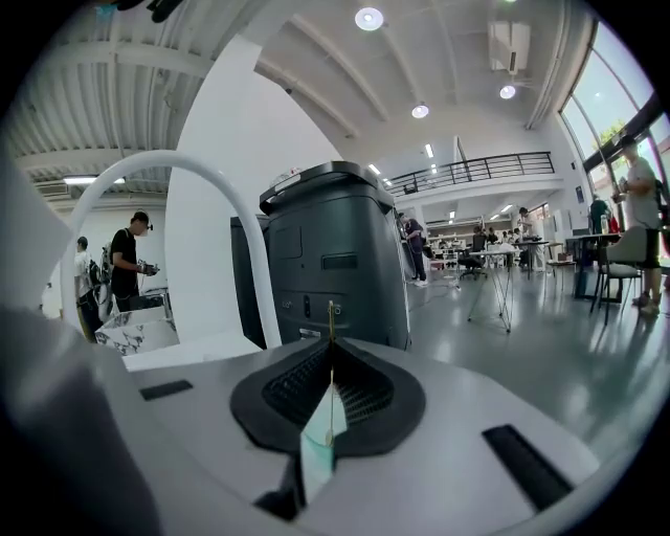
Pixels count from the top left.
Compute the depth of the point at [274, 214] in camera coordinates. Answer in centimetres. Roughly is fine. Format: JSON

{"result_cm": 66}

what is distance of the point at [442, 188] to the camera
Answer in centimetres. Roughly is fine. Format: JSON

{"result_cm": 385}

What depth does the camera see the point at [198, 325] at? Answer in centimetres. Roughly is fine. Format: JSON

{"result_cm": 42}

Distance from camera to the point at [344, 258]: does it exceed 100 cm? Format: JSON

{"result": false}

